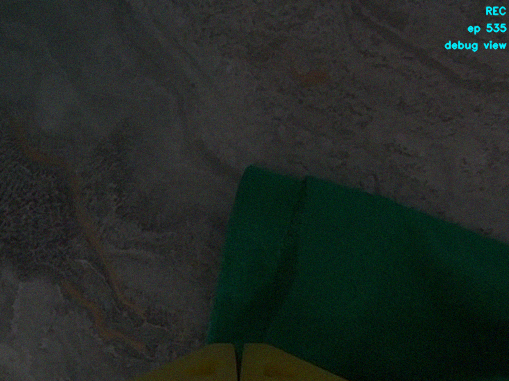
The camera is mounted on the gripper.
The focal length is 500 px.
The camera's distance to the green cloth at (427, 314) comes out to 11.8 centimetres.
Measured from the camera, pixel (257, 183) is 12.1 centimetres away.
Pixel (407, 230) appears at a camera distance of 11.7 centimetres.
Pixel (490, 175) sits 11.8 centimetres from the camera.
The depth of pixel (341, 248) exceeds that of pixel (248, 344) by 2.9 centimetres.
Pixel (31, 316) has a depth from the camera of 13.5 centimetres.
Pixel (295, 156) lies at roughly 12.2 centimetres from the camera.
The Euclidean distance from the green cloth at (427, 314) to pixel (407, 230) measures 2.1 centimetres.
